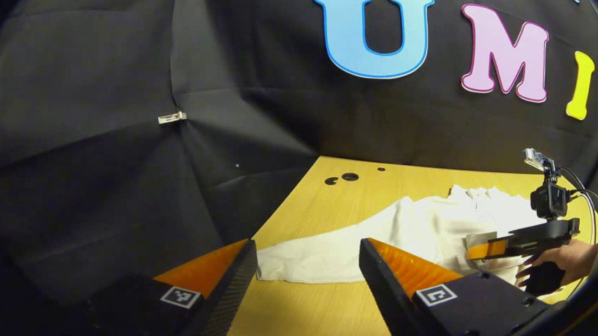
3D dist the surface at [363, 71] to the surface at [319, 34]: 175 mm
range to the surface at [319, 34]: 524 mm
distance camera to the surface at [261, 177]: 809 mm
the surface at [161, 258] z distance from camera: 592 mm
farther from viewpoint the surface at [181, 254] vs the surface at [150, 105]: The surface at [181, 254]
